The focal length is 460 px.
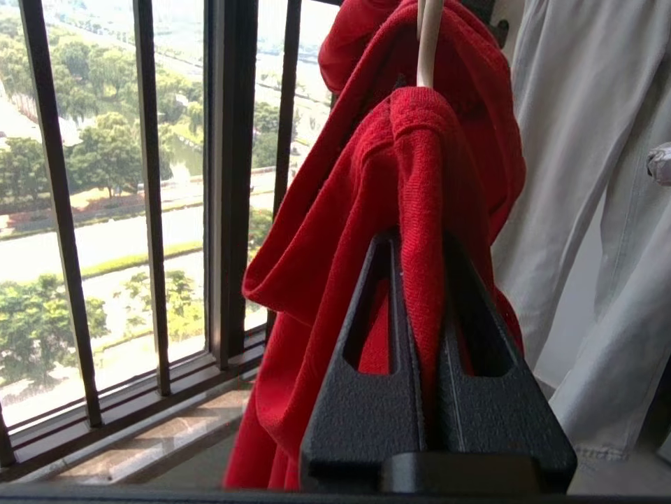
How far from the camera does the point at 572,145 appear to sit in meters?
0.69

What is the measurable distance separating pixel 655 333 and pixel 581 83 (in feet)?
1.29

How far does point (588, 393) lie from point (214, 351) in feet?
2.52

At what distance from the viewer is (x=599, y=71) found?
62.1cm

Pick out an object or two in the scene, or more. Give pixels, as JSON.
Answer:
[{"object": "thin cream-white hanger", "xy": [428, 48]}]

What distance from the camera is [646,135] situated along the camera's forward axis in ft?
2.01

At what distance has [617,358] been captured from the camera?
675mm

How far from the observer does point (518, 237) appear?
30.80 inches

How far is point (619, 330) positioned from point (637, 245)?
0.13m

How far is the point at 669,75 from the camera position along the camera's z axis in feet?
1.82

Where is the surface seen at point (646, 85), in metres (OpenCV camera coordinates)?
(0.416, -0.224, 0.576)

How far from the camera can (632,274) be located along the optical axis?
0.65 metres

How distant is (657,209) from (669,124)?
11.7 cm

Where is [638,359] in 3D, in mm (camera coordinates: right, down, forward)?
(477, 169, 674)

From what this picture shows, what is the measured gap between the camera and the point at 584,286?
744 millimetres
